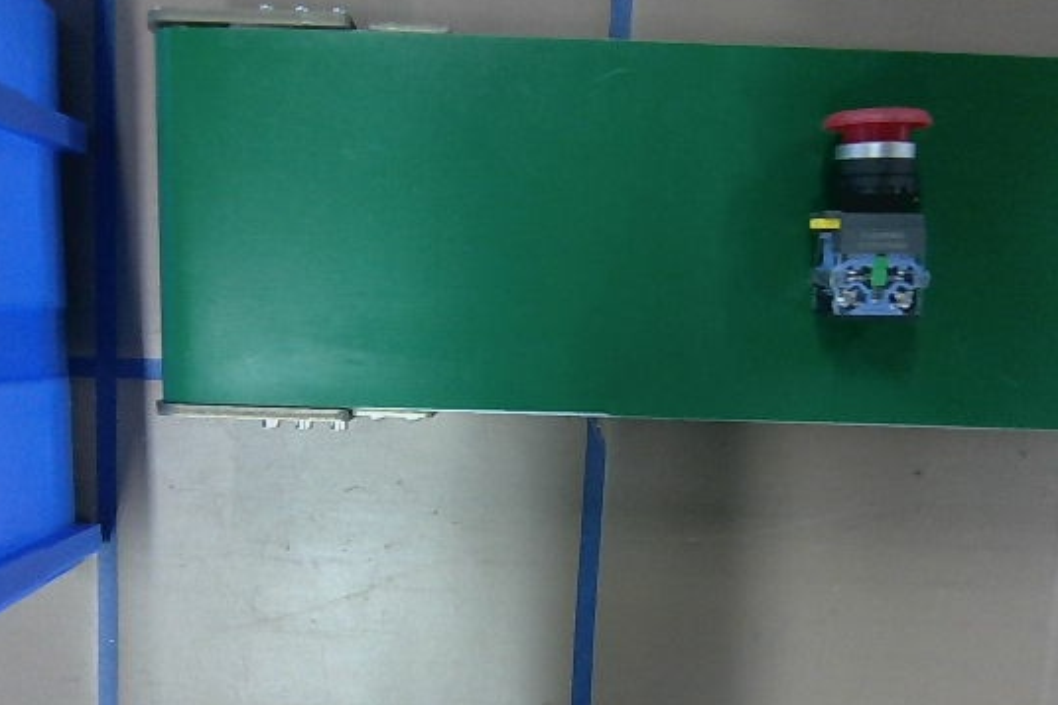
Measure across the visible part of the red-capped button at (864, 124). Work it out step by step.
Real size ~ 4.0 cm
Edges: (824, 126), (932, 122)
Size in pixels = sqrt((932 - 824)**2 + (126 - 122)**2) = 108 px
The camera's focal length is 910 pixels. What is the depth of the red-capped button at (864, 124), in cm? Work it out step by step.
Depth = focal length * real size / size in pixels = 910 * 4.0 / 108 = 33.7 cm
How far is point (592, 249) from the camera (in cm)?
37.1
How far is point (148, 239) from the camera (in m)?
0.436
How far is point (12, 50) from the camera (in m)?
0.377
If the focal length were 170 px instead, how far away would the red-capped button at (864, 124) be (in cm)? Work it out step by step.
Depth = focal length * real size / size in pixels = 170 * 4.0 / 108 = 6.3 cm
